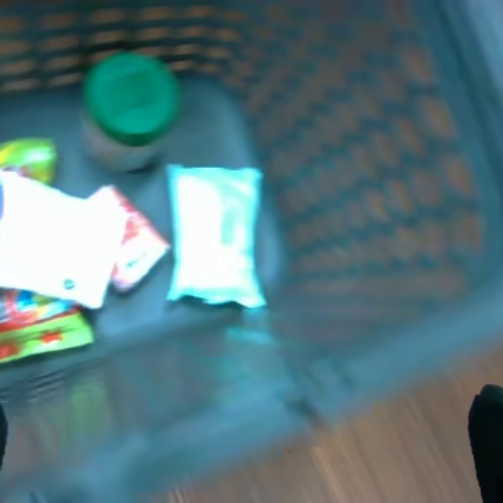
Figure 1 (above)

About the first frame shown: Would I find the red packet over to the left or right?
Left.
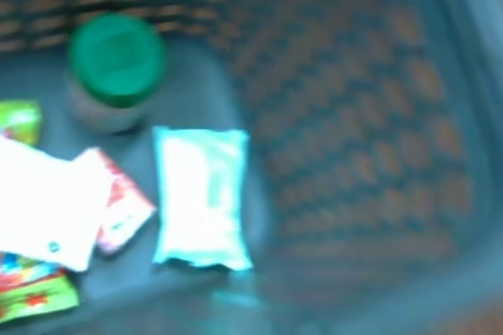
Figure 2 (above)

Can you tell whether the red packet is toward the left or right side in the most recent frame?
Left.
